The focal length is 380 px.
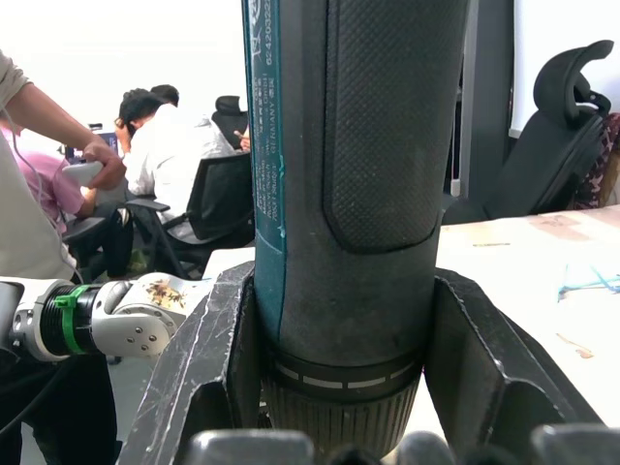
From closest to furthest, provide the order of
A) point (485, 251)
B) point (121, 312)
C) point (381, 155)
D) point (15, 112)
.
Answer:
point (381, 155) → point (121, 312) → point (485, 251) → point (15, 112)

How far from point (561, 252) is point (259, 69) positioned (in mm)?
617

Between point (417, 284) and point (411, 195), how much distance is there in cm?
1.8

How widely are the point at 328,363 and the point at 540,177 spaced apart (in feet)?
2.868

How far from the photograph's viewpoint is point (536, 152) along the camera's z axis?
88.2 cm

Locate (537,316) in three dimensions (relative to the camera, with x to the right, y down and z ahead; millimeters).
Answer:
(241, 93, 404)

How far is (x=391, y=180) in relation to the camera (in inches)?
2.38

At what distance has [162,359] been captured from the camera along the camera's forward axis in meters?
0.062

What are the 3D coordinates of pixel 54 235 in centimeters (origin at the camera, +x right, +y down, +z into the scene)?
(-51.4, 1.4, 75.8)

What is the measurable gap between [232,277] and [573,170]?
833mm

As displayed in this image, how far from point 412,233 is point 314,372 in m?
0.032

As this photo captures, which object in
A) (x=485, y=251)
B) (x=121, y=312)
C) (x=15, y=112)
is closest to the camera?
(x=121, y=312)

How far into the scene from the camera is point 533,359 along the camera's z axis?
60mm

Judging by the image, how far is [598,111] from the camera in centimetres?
76.0

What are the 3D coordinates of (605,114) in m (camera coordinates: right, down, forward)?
(0.589, -0.228, 0.758)

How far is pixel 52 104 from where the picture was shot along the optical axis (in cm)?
80.0

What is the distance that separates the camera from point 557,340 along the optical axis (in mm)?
364

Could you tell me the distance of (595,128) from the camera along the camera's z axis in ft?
2.351

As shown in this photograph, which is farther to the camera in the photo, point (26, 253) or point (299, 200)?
point (26, 253)

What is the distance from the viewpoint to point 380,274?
6.5 centimetres

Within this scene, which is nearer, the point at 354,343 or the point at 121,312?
the point at 354,343

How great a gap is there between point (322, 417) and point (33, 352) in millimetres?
325

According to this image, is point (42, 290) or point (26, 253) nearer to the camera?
point (42, 290)
